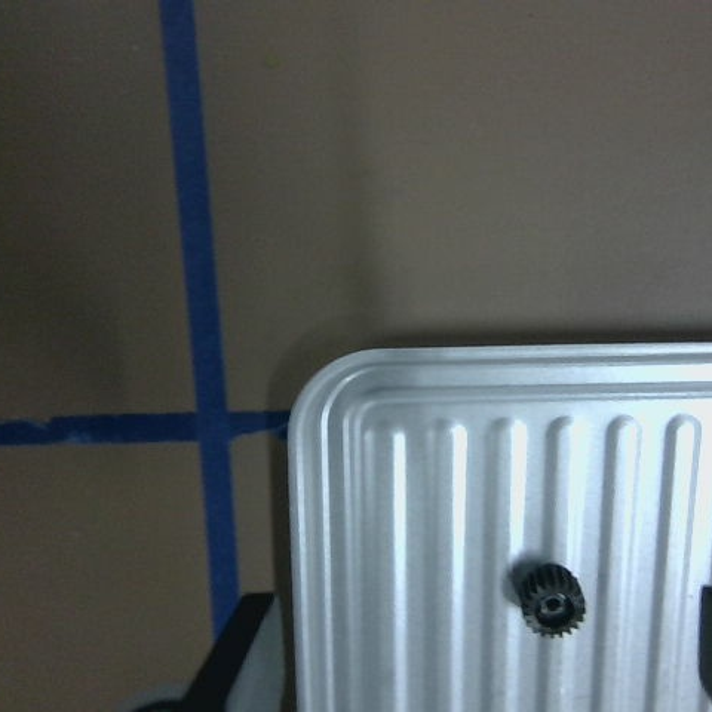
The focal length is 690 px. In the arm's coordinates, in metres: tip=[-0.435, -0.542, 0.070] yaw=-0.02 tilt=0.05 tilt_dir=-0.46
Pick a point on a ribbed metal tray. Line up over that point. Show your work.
Ribbed metal tray: pixel (663, 470)
Where the gripper would land: (460, 496)
Error right in the image ~ 0.070 m
Error up in the image ~ 0.007 m
Image right, in the arm's axes = (cos(yaw), sin(yaw)) = (cos(-0.02), sin(-0.02)) = (1.000, -0.020)
Image up, in the arm's axes = (-sin(yaw), cos(yaw)) = (0.020, 1.000)
Move = error right * image right + error up * image up = 0.070 * (1.000, -0.020) + 0.007 * (0.020, 1.000) = (0.070, 0.006) m
Goal = tip + move = (-0.435, -0.542) + (0.070, 0.006) = (-0.365, -0.536) m
Length of the move = sqrt(0.070**2 + 0.006**2) = 0.070 m
Lined up before the move (within 0.02 m)? 0.070 >= 0.02, so no
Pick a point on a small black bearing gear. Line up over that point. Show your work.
Small black bearing gear: pixel (548, 592)
Where the gripper would land: (460, 496)
Error right in the image ~ 0.028 m
Error up in the image ~ -0.029 m
Image right, in the arm's axes = (cos(yaw), sin(yaw)) = (cos(-0.02), sin(-0.02)) = (1.000, -0.020)
Image up, in the arm's axes = (-sin(yaw), cos(yaw)) = (0.020, 1.000)
Move = error right * image right + error up * image up = 0.028 * (1.000, -0.020) + (-0.029) * (0.020, 1.000) = (0.027, -0.030) m
Goal = tip + move = (-0.435, -0.542) + (0.027, -0.030) = (-0.408, -0.572) m
Length of the move = sqrt(0.027**2 + (-0.030)**2) = 0.040 m
Lined up before the move (within 0.02 m)? 0.040 >= 0.02, so no
